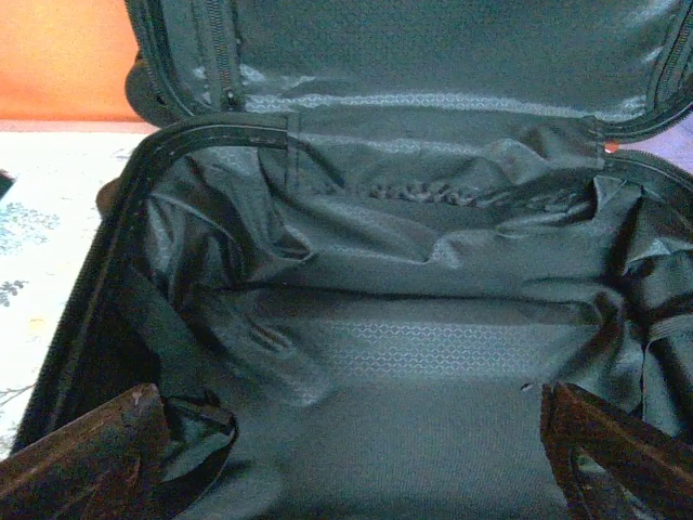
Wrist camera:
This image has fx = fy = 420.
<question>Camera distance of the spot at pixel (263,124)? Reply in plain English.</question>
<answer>Looks like 10.3 inches.</answer>
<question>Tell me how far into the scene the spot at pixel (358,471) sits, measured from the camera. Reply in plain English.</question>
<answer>The spot at pixel (358,471) sits about 9.7 inches away.</answer>
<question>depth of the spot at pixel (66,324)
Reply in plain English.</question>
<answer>It's 6.7 inches away.</answer>
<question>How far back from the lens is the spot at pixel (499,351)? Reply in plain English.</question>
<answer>About 11.1 inches.</answer>
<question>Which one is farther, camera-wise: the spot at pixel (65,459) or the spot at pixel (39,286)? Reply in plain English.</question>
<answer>The spot at pixel (39,286), I'd say.</answer>
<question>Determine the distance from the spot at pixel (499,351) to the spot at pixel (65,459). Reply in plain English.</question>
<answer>It's about 10.4 inches.</answer>
